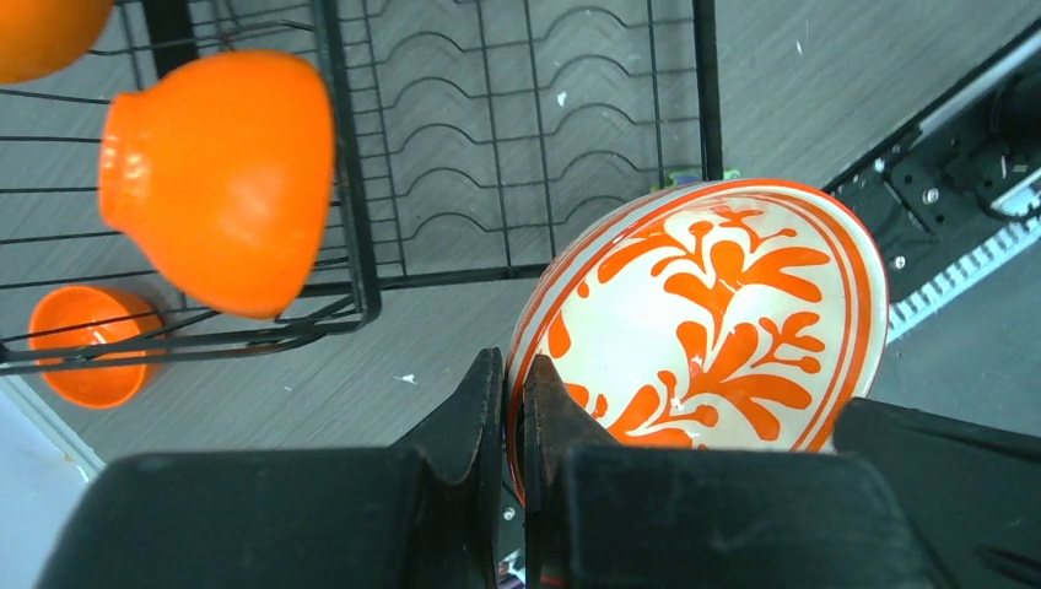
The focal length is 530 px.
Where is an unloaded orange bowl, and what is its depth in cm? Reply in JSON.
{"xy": [109, 315], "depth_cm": 48.0}
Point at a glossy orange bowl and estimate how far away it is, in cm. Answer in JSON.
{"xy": [219, 150], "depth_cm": 17.9}
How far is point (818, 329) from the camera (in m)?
0.17
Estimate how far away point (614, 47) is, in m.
0.41
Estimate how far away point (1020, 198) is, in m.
0.40
